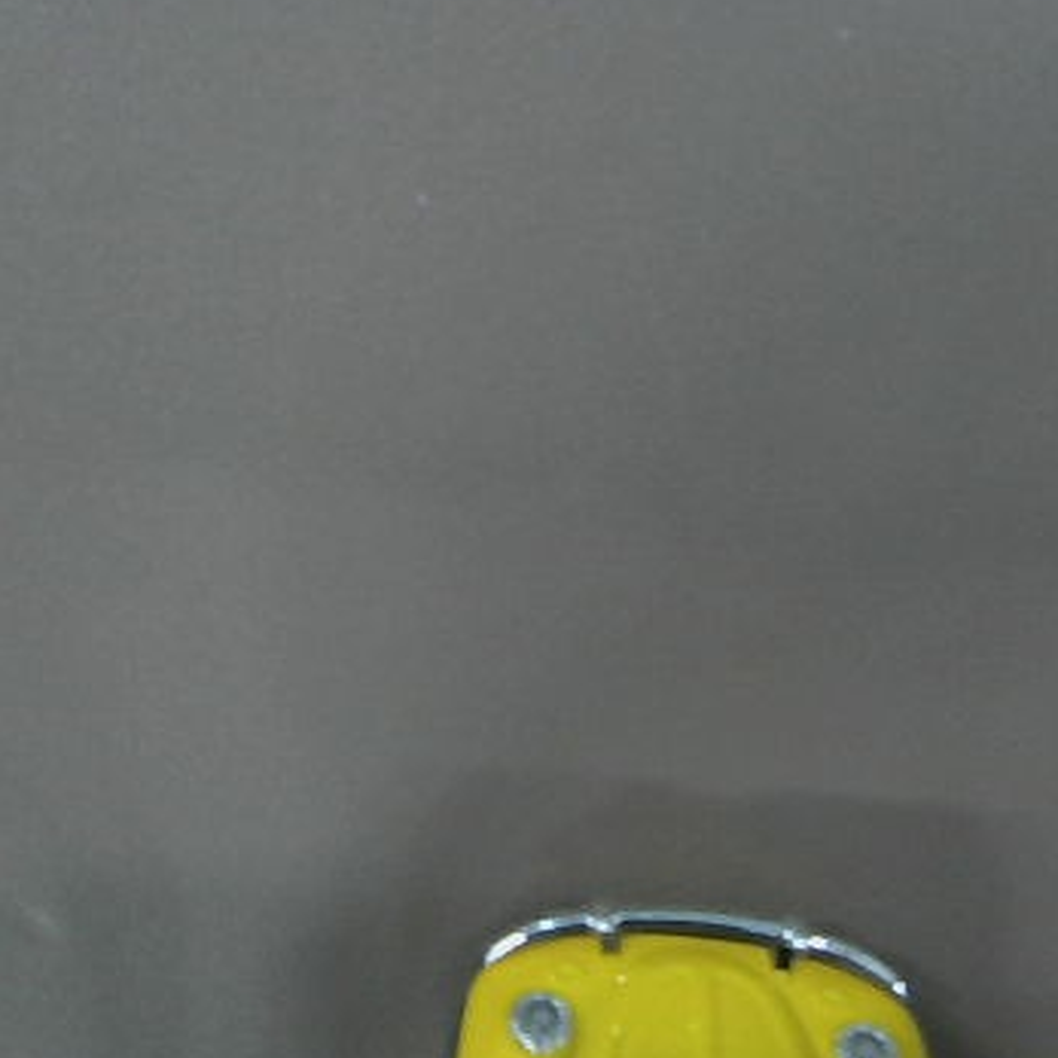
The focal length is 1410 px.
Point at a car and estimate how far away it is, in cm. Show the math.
Position in the image: (690, 1041)
Edge pixels: (461, 1015), (916, 1015)
Span in pixels = 916 - 461 = 455 px
Actual span: about 4.8 cm
Depth = focal length * actual span / span in pixels = 1410 * 4.8 / 455 = 14.9 cm
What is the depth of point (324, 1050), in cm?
16.4
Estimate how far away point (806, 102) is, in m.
0.155
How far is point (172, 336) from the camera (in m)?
0.156
